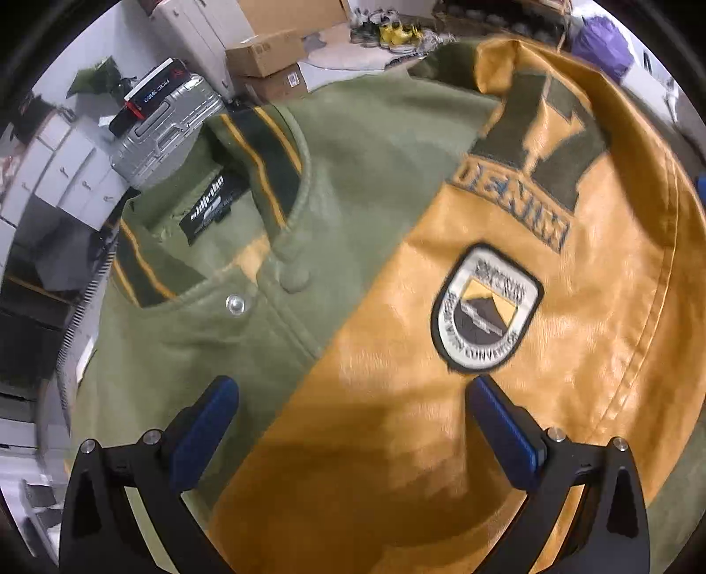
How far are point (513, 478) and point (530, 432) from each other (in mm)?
17

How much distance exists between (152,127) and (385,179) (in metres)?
1.09

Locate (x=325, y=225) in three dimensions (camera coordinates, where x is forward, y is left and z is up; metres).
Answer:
(0.133, 0.015, 0.038)

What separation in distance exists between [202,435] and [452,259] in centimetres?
12.1

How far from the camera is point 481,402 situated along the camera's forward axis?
9.2 cm

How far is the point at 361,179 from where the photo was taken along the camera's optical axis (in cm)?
13.4

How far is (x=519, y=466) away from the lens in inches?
2.46

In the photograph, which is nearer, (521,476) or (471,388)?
(521,476)

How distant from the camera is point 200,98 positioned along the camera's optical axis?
0.68 metres

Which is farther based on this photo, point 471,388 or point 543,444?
point 471,388

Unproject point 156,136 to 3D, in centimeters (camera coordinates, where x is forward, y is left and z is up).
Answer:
(67.6, 74.8, 61.7)

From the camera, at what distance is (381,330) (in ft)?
0.37

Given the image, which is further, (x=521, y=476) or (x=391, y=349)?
(x=391, y=349)

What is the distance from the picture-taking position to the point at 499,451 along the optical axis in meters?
0.08

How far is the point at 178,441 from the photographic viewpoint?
0.205 feet

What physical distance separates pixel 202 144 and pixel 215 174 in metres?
0.03

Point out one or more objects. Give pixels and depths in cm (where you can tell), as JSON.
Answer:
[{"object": "mustard sleeve", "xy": [529, 353]}, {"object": "jacket", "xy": [353, 212], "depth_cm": 13.3}, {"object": "metal snap", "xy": [235, 304]}, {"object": "striped collar", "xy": [260, 146]}]

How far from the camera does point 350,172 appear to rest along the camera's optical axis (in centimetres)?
13.6
